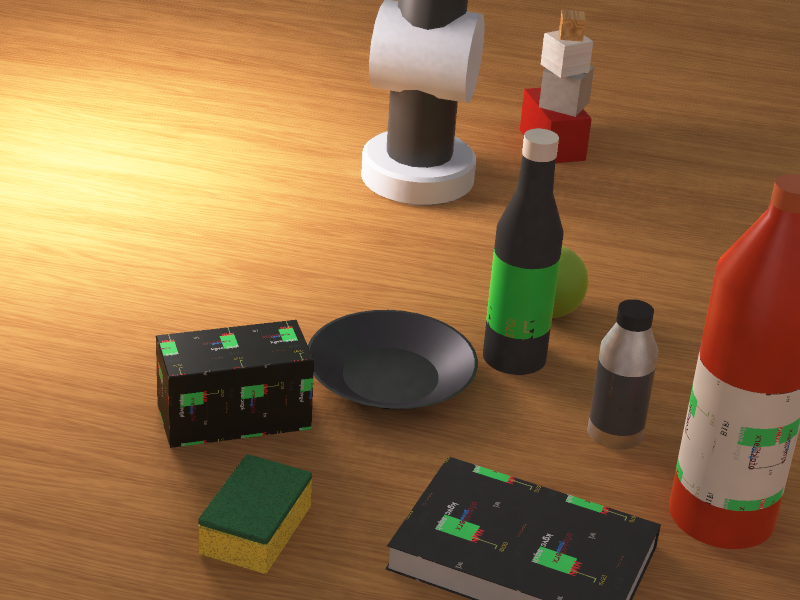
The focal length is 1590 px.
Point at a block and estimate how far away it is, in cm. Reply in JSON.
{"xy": [566, 55], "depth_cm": 177.2}
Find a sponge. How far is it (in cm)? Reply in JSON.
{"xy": [255, 513], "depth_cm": 122.5}
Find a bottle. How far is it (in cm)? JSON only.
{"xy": [525, 264], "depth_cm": 140.2}
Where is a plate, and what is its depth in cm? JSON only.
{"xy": [392, 359], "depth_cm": 146.8}
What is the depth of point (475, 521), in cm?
125.1
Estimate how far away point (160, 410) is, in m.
1.377
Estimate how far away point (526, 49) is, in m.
2.096
